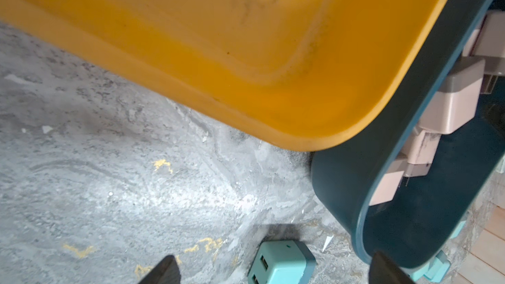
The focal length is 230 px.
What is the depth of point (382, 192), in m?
0.198
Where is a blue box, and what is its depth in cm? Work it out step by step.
Pixel: (283, 266)
Opposite edges: (248, 273), (313, 270)
Size in pixels = √((313 − 248)² + (273 − 270)²) = 65 px
Physical size ≈ 5.4 cm
Distance from the camera = focal length × physical size ÷ size in pixels = 230 × 5.4 ÷ 65 = 19.1 cm
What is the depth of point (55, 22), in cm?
4.8
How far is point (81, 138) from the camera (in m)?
0.112
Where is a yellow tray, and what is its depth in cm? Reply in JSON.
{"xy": [269, 21], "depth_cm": 13.5}
